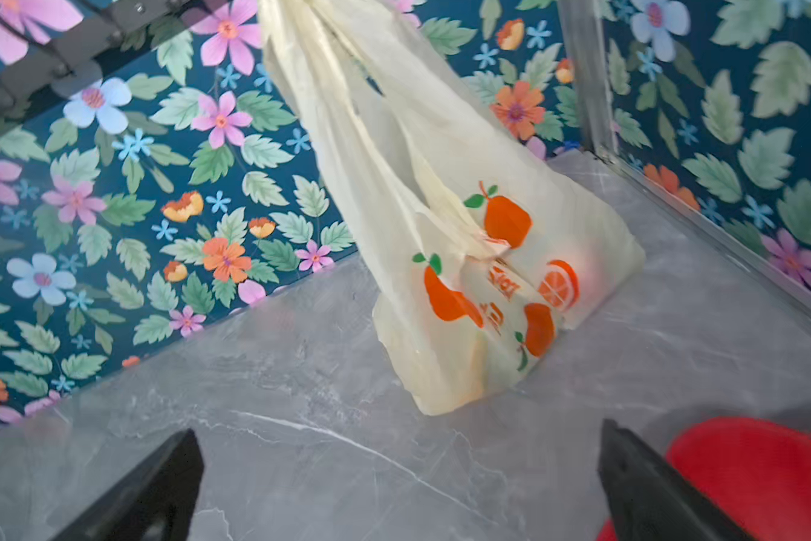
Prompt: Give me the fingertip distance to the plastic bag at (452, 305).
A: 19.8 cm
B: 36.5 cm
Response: A

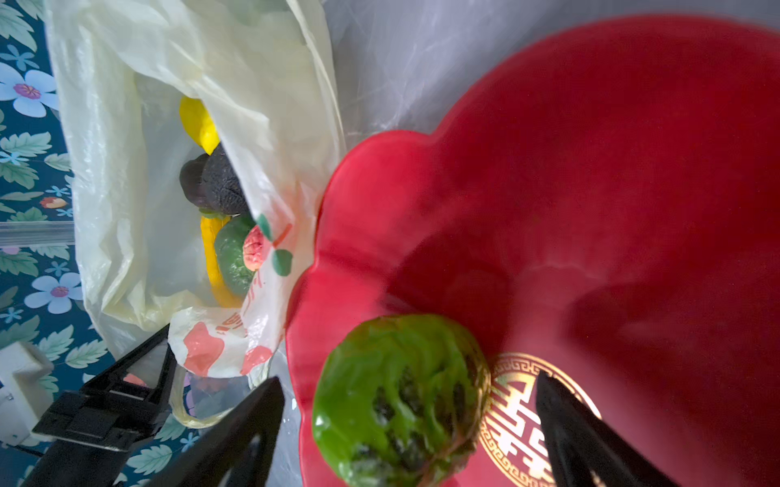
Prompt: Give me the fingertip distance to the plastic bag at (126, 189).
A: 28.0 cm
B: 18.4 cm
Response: A

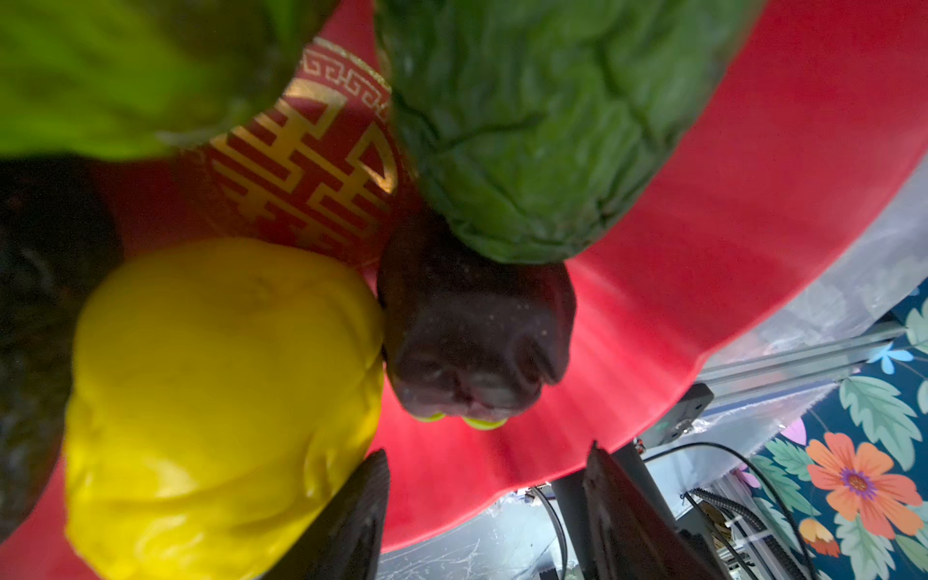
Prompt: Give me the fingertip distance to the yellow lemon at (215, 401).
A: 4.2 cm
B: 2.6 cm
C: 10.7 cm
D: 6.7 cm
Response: D

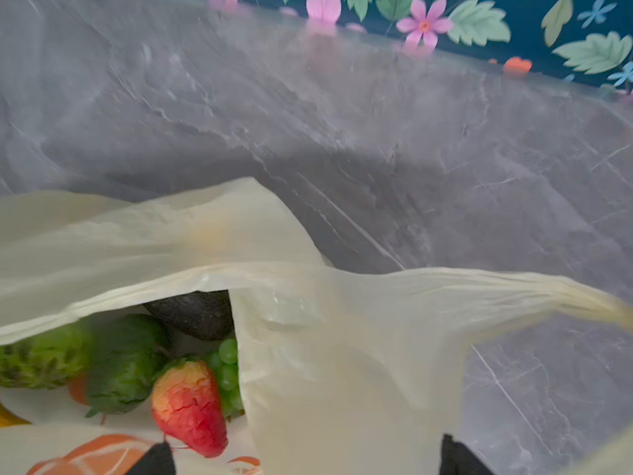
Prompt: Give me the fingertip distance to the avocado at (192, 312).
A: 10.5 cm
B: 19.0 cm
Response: B

